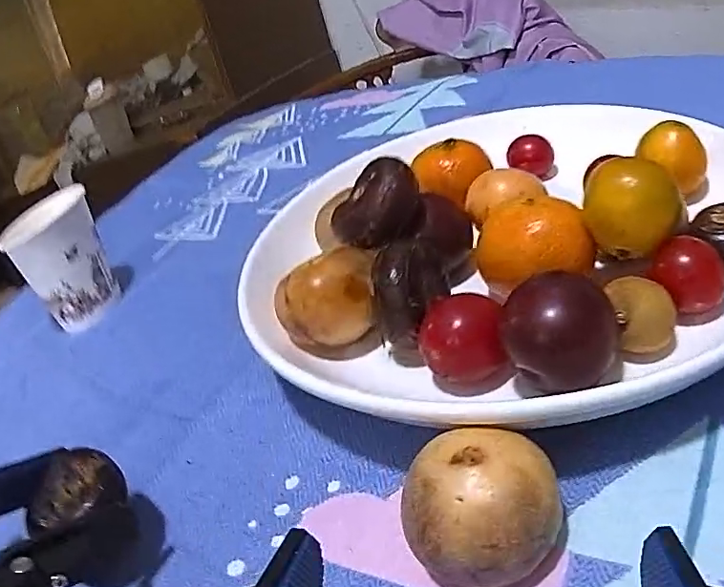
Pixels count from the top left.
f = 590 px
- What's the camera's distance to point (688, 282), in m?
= 0.185
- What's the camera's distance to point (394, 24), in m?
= 1.124
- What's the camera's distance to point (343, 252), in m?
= 0.235
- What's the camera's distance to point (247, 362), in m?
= 0.280
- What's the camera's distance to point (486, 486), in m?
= 0.138
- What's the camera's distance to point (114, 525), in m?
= 0.180
